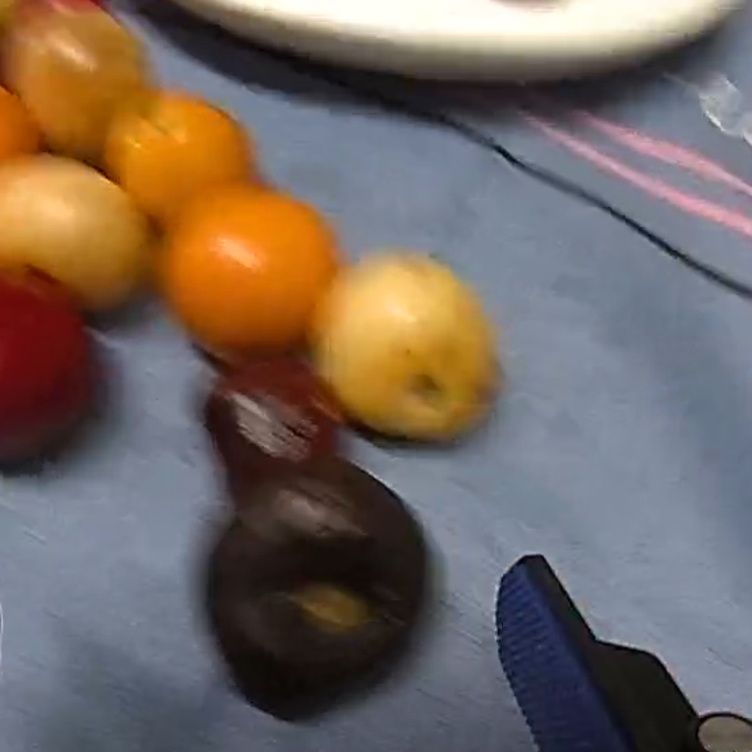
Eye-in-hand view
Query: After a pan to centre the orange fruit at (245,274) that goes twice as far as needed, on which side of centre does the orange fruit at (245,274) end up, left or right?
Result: right
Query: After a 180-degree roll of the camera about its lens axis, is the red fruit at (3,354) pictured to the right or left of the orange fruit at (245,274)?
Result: right
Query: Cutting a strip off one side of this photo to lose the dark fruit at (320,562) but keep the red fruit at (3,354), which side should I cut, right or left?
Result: right
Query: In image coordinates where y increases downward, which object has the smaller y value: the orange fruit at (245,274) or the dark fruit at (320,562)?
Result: the orange fruit
